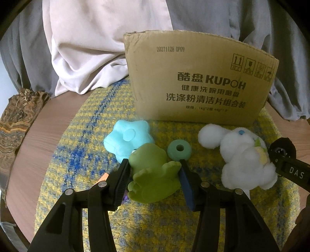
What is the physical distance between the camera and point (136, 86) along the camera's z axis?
16.2 cm

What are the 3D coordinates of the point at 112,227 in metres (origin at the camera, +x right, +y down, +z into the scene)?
(-0.051, 0.119, 0.105)

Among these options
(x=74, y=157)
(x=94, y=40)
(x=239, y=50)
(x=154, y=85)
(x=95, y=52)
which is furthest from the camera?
(x=95, y=52)

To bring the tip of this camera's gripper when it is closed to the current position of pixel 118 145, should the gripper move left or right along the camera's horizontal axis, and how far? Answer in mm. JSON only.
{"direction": "left", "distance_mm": 49}

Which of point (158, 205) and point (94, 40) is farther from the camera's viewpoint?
point (94, 40)

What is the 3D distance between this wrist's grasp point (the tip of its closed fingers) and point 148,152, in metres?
0.027

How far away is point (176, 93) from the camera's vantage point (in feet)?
0.529

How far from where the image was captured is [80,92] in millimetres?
332

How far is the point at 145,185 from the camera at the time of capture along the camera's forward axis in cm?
9.2

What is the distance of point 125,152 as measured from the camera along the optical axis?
0.155 meters

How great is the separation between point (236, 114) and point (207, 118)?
5.6cm

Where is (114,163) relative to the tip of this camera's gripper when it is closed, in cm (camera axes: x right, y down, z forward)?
(-5.8, 1.3, 3.6)

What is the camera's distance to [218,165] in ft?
0.489

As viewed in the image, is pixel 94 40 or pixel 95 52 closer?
pixel 94 40

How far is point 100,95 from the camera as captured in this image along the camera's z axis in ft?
1.013

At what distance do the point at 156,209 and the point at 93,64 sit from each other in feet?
1.339

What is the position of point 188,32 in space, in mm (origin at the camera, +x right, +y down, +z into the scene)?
(38, -108, 92)

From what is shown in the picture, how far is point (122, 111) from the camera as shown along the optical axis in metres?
0.245

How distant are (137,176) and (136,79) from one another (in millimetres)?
127

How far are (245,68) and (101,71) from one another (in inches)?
14.99

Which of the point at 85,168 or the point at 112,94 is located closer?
the point at 85,168

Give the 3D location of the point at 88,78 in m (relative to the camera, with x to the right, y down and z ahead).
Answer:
(-0.208, -0.171, 0.316)

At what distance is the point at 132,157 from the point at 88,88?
1.127 feet

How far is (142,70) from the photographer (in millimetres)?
141

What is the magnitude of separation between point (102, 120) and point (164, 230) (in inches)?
8.83

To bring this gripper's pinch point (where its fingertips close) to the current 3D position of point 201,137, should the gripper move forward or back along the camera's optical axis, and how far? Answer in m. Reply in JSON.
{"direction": "forward", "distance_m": 0.032}

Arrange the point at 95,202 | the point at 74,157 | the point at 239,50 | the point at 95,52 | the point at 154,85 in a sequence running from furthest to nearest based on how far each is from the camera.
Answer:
the point at 95,52 → the point at 74,157 → the point at 154,85 → the point at 239,50 → the point at 95,202
